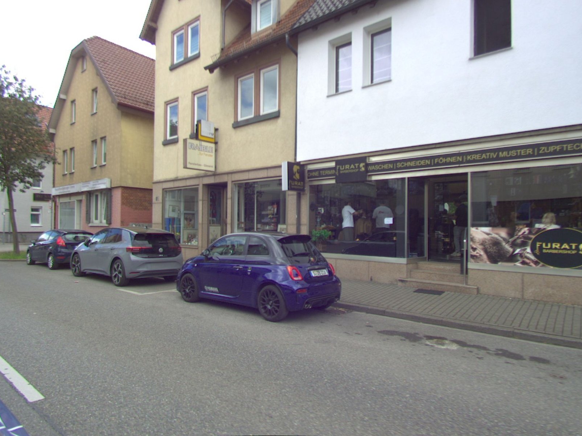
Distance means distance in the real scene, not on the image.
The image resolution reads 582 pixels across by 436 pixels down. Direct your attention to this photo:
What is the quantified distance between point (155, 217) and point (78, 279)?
5.77m

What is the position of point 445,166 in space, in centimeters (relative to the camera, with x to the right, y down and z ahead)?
(346, -112, 836)

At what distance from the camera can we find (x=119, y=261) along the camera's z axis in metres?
9.40

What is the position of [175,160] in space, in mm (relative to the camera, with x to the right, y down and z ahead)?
(-4855, -2364, 15018)

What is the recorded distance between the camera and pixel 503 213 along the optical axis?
25.2ft

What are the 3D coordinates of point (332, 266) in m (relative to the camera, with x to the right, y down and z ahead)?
(0.76, 0.87, 6.80)

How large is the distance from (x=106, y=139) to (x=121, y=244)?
12260mm

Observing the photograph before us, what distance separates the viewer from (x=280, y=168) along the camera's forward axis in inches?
448

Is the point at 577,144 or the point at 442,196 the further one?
the point at 442,196

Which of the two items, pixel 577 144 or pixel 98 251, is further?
pixel 98 251

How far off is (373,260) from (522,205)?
570 centimetres

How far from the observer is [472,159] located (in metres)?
7.97

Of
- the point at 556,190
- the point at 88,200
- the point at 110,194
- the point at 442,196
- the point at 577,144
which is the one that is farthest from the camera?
the point at 88,200

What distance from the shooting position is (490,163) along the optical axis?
7793mm

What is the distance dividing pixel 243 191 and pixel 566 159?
9.62 metres

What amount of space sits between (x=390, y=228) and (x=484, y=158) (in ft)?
13.3

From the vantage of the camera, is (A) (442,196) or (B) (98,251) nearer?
(B) (98,251)

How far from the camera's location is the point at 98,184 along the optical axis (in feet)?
62.0

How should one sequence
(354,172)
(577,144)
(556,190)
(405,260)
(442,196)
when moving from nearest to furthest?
(577,144)
(405,260)
(354,172)
(556,190)
(442,196)

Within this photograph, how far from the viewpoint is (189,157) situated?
1234 centimetres

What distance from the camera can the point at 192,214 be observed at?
17370 millimetres

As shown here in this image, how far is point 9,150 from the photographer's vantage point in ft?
54.9

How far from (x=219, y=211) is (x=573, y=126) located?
39.4ft
